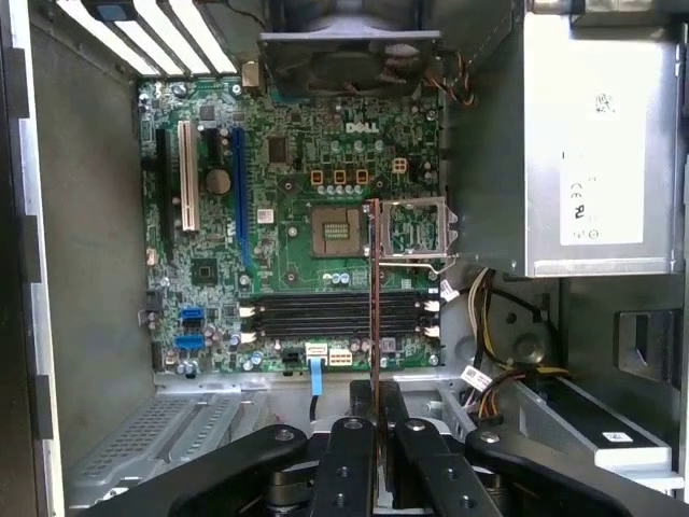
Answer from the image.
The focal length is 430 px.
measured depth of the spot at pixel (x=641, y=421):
25.1cm
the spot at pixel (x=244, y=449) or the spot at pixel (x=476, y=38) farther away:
the spot at pixel (x=476, y=38)
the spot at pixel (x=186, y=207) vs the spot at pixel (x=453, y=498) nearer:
the spot at pixel (x=453, y=498)
